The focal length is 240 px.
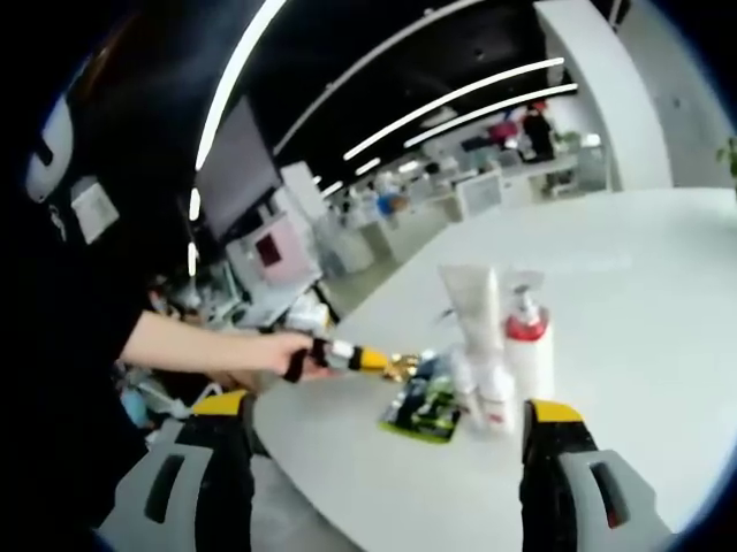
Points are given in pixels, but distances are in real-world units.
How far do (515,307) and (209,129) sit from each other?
2.712 m

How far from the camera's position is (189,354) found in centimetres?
27.5

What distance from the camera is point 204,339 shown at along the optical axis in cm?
30.0

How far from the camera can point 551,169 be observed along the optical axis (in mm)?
1661

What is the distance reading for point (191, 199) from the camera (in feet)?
9.264

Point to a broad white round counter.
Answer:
(645, 345)

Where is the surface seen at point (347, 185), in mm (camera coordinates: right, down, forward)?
(-761, -2221, 4923)

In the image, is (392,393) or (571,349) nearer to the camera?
(571,349)

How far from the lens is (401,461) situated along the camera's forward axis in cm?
24.1

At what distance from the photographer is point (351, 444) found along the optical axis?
29.7 cm

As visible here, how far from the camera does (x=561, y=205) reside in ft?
2.412

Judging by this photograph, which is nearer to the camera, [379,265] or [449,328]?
[449,328]

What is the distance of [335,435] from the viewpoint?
324 mm

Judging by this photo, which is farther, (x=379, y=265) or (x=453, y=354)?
(x=379, y=265)

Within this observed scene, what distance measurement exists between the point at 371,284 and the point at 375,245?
866 mm

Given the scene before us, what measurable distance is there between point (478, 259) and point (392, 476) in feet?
1.958

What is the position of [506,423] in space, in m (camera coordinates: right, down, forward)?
(0.121, 0.133, 0.190)

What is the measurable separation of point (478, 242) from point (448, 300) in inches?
14.20
